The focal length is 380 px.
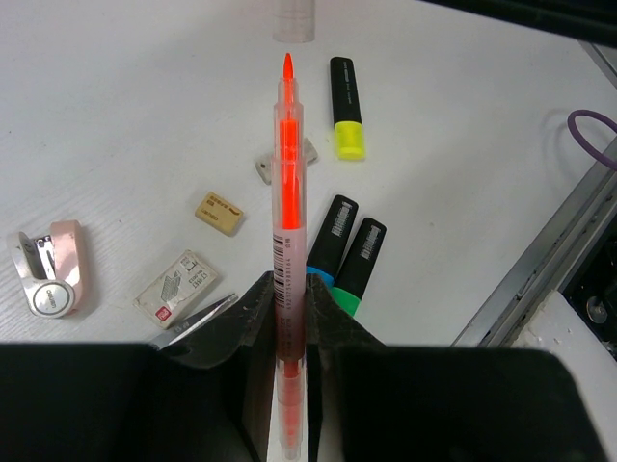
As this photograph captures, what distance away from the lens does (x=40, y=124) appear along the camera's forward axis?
285 millimetres

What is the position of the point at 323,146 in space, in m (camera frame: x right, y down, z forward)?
(0.018, -0.084, 0.353)

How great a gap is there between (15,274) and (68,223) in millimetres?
52

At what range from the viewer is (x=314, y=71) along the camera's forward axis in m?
0.368

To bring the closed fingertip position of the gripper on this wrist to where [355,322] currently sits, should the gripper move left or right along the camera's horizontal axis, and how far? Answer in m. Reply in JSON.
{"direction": "right", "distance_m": 0.018}

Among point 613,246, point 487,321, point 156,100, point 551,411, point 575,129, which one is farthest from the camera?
point 575,129

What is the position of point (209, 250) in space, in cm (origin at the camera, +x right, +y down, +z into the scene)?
(-7.6, 1.1, 30.3)

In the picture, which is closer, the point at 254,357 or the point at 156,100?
the point at 254,357

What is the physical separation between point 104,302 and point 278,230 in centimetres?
22.3

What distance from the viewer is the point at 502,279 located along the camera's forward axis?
0.383m

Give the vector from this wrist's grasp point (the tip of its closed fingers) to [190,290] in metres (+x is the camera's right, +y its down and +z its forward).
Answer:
(-0.079, 0.022, 0.128)

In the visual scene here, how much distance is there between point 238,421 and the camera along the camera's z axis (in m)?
0.063

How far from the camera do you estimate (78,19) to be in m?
0.310

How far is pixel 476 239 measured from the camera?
0.382 metres

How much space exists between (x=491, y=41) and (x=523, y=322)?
1.088ft

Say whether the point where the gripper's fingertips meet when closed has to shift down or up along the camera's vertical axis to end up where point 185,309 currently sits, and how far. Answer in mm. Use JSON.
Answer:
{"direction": "down", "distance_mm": 38}

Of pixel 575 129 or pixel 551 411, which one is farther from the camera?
pixel 575 129

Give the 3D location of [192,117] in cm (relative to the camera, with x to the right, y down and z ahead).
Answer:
(-9.6, -10.2, 32.1)

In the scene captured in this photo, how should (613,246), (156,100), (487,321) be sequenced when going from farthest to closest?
1. (613,246)
2. (487,321)
3. (156,100)

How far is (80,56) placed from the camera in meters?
0.305

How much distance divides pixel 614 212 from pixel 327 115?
367 mm

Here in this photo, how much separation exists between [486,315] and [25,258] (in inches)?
15.25

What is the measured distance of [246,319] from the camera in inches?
3.75

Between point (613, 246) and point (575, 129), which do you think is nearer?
point (613, 246)

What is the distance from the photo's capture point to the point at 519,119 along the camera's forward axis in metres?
0.436

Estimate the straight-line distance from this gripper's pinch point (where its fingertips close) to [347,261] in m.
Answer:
0.180

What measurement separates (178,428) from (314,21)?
415 millimetres
